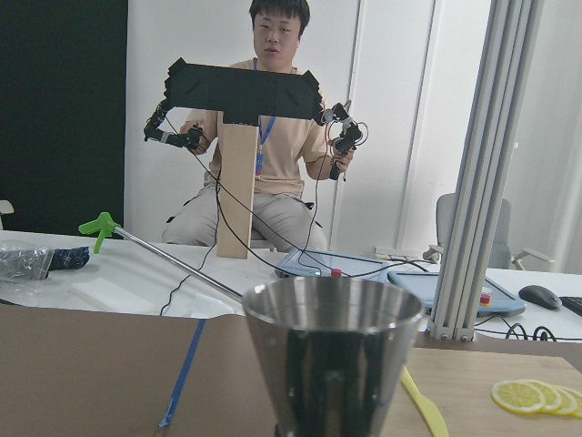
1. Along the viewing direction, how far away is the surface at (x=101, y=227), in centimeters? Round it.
120 cm.
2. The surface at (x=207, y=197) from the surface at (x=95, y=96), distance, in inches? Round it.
46 in.
